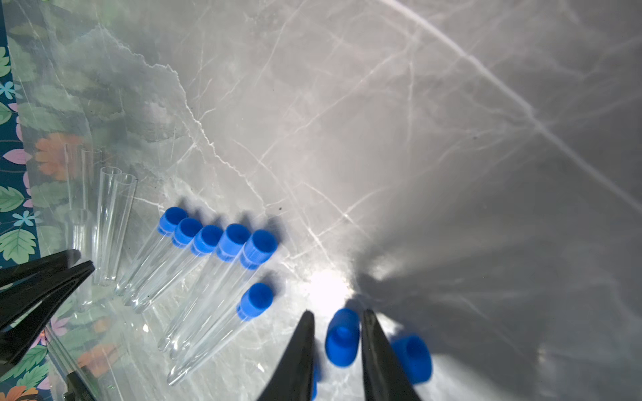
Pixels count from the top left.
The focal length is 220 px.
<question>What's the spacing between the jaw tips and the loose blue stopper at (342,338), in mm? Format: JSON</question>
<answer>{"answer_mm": 6}</answer>
